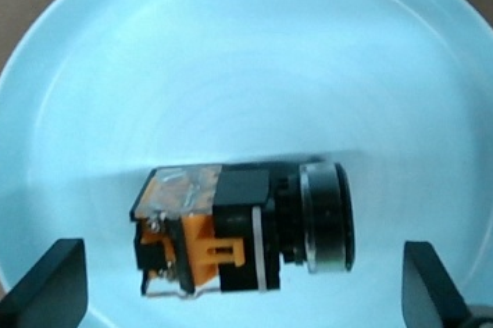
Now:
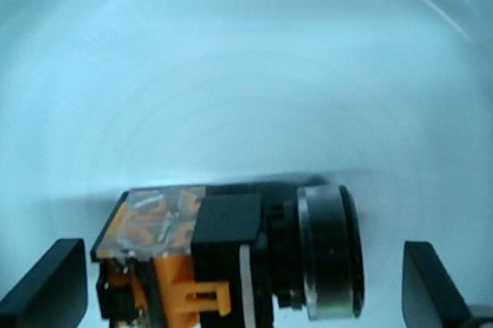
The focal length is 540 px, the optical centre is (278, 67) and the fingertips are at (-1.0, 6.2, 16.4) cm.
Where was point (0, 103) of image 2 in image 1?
[50, 94]
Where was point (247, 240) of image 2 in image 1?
[258, 203]
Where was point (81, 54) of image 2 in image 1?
[118, 53]
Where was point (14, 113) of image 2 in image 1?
[61, 103]
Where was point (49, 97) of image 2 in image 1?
[90, 89]
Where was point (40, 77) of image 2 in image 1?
[84, 72]
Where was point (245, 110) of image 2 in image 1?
[255, 100]
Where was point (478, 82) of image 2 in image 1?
[451, 77]
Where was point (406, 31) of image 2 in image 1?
[391, 33]
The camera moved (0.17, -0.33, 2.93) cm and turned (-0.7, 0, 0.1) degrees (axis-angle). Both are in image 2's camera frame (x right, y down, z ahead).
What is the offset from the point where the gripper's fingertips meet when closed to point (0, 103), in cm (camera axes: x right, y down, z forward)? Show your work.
In image 1: (50, 94)
Lens distortion: small
Corrected for the turn = (50, 94) rotated by (0.7, 0, -0.1) degrees = (50, 88)
Parallax in x = 50 − 0 = 50 px
Pixels from centre = 50 − 278 = -228 px
Depth = (focal length × move right − pixels from centre × move ahead) ÷ parallax = (540 × 0.17 − (-228) × 2.93) ÷ 50 = (91.8 − (-668.04)) ÷ 50 = 759.84 ÷ 50 = 15.2 cm
Right of the camera = (x − centre x) × depth ÷ focal length = (0 − 278) × 15.2 ÷ 540 = -7.8 cm
Down from the camera = (y − centre y) × depth ÷ focal length = (103 − 67) × 15.2 ÷ 540 = 1.0 cm
From the fingertips = (right, down, depth) − fingertips = (-7.8, 1.0, 15.2) − (-1.0, 6.2, 16.4) = (-6.8, -5.2, -1.2) cm
Between the fingers? no
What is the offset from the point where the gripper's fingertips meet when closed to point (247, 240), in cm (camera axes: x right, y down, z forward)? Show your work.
In image 1: (258, 203)
Lens distortion: small
Corrected for the turn = (258, 203) rotated by (0.7, 0, -0.1) degrees = (258, 196)
Parallax in y = 196 − 240 = -44 px
Pixels from centre = 196 − 67 = 129 px
Depth = (focal length × move down − pixels from centre × move ahead) ÷ parallax = (540 × (-0.33) − 129 × 2.93) ÷ (-44) = (-178.2 − 377.97) ÷ (-44) = -556.17 ÷ (-44) = 12.6 cm
Right of the camera = (x − centre x) × depth ÷ focal length = (247 − 278) × 12.6 ÷ 540 = -0.7 cm
Down from the camera = (y − centre y) × depth ÷ focal length = (240 − 67) × 12.6 ÷ 540 = 4.0 cm
From the fingertips = (right, down, depth) − fingertips = (-0.7, 4.0, 12.6) − (-1.0, 6.2, 16.4) = (0.3, -2.2, -3.8) cm
Between the fingers? no
